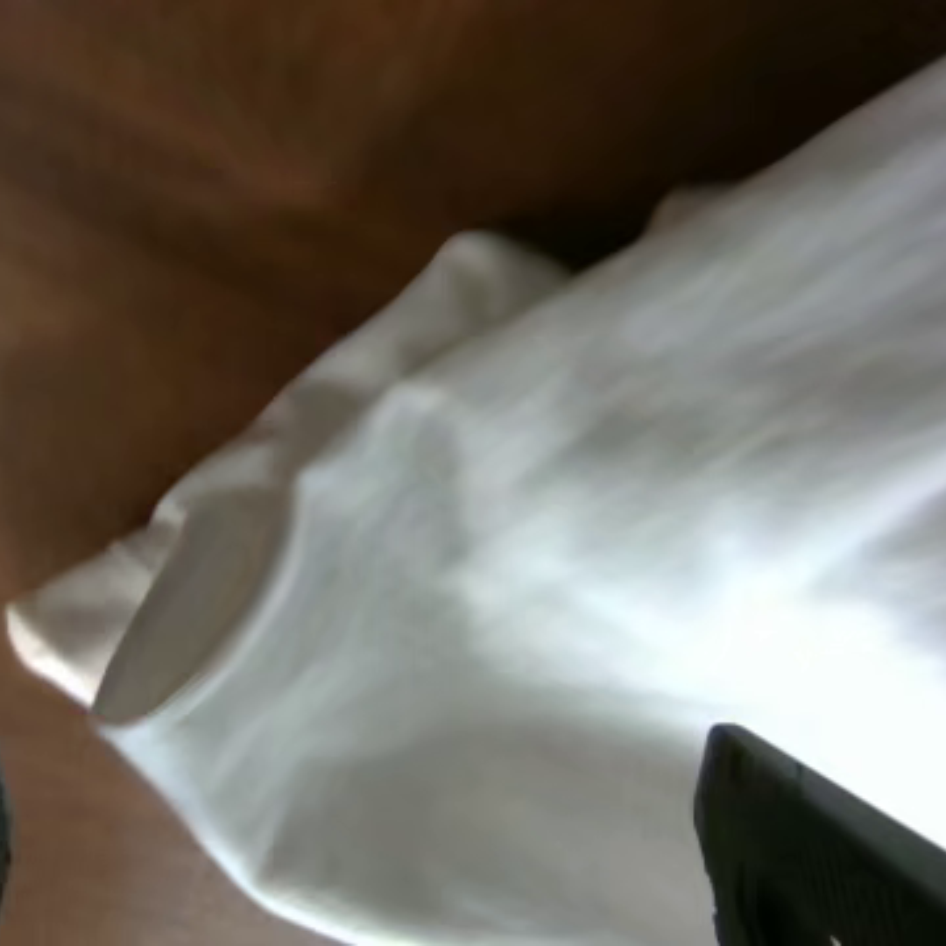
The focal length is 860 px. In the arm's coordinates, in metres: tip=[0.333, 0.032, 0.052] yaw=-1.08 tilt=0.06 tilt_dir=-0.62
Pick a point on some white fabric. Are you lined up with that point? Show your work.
White fabric: at (758, 482)
Spot straight below the gripper: (338, 562)
Gap right in the image ≈ 0.066 m
Gap up in the image ≈ 0.013 m
Image right, in the arm's axes = (cos(yaw), sin(yaw)) = (cos(-1.08), sin(-1.08)) = (0.471, -0.882)
Image up, in the arm's axes = (-sin(yaw), cos(yaw)) = (0.882, 0.471)
Move = gap right × image right + gap up × image up = 0.066 × (0.471, -0.882) + 0.013 × (0.882, 0.471) = (0.043, -0.052) m
Goal = tip + move = (0.333, 0.032) + (0.043, -0.052) = (0.376, -0.020) m
Length of the move = √(0.043² + (-0.052)²) = 0.067 m
Lined up (within 0.02 m)? 0.067 ≥ 0.02, so no
